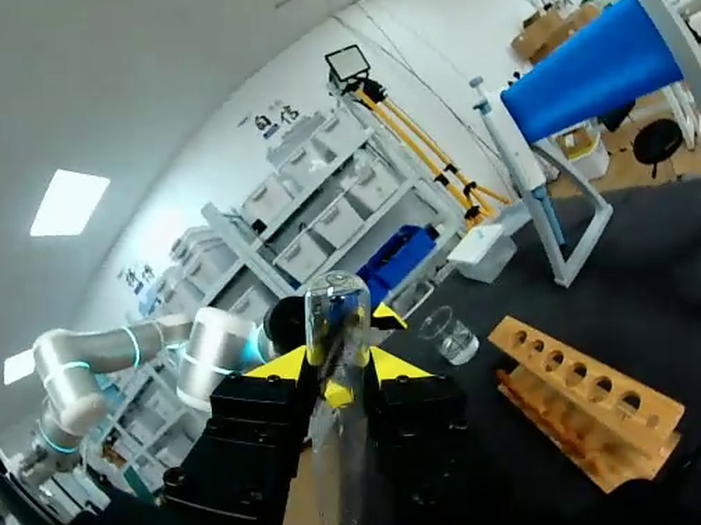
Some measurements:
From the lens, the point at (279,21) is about one hundred seventy-six centimetres away.
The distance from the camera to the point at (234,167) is two hundred twenty-nine centimetres.
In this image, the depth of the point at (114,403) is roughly two hundred fourteen centimetres.
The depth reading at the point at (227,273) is one hundred eighty-five centimetres.
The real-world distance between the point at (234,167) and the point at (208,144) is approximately thirty-seven centimetres.
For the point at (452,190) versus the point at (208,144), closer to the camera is the point at (452,190).
